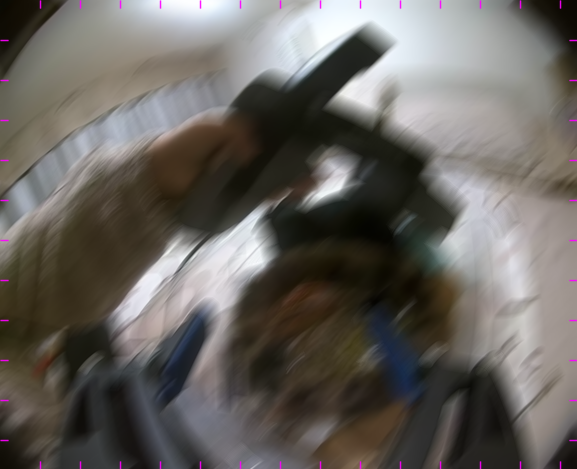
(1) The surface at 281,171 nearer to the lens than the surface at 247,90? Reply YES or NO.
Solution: NO.
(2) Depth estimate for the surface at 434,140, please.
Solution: The surface at 434,140 sits about 24.4 in away.
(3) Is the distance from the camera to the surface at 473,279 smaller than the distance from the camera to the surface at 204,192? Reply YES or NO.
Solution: NO.
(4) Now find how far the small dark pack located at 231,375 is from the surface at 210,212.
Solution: ~5.0 in
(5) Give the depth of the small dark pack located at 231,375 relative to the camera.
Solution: Maybe 5.9 in.
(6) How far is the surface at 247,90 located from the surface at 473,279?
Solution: roughly 17.0 in
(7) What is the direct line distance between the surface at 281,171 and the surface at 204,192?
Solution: ~2.2 in
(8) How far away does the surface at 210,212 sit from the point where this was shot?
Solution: 6.2 in or so.
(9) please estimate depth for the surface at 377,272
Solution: Depth: 6.6 in.
